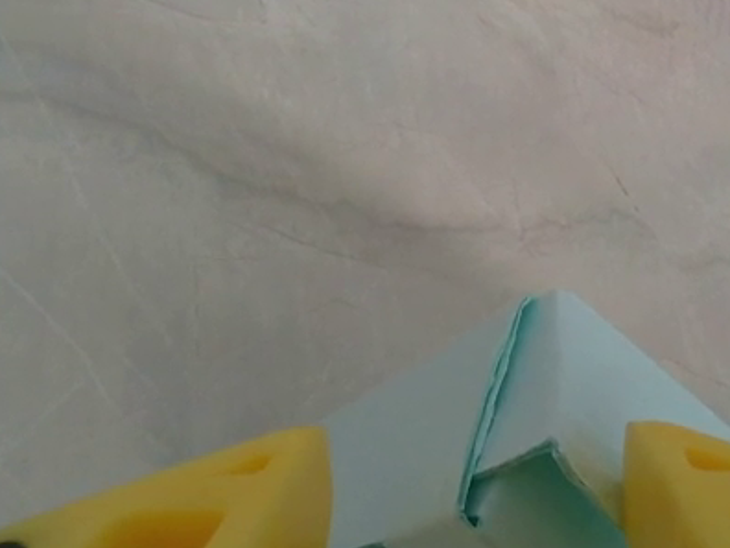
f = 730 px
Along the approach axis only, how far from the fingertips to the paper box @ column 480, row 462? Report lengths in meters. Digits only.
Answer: 0.009
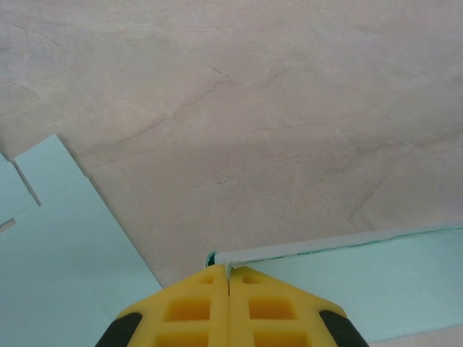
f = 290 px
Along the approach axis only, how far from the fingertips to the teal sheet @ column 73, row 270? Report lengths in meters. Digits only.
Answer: 0.079
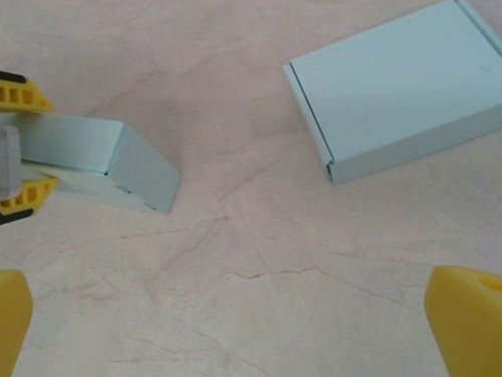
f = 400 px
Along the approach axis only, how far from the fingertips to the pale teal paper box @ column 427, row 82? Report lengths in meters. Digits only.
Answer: 0.217
